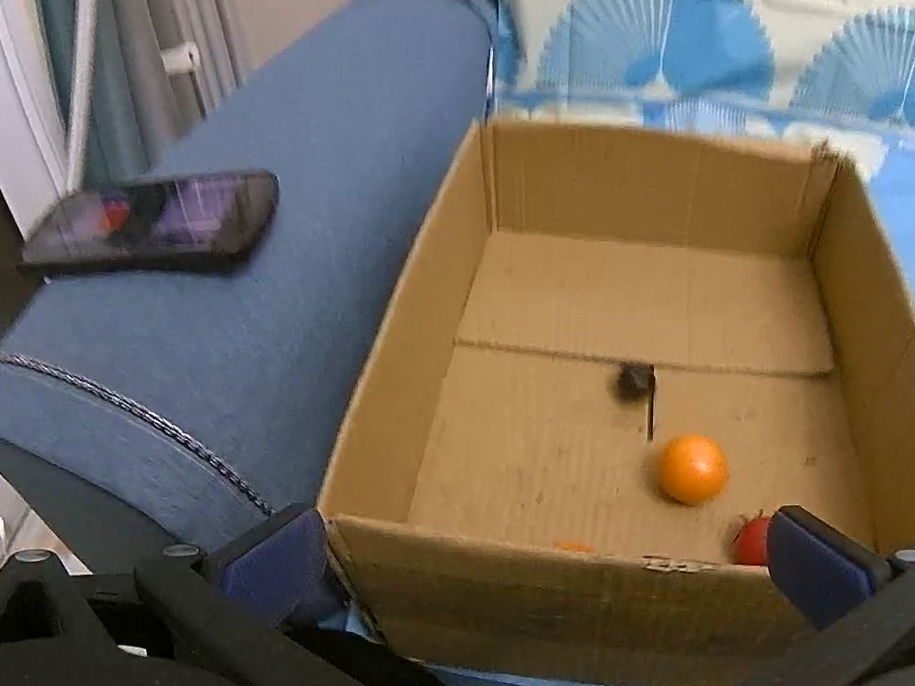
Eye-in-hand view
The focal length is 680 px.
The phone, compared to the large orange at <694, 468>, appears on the left side in the image.
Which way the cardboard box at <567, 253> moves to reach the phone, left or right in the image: left.
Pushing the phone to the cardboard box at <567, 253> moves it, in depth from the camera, farther
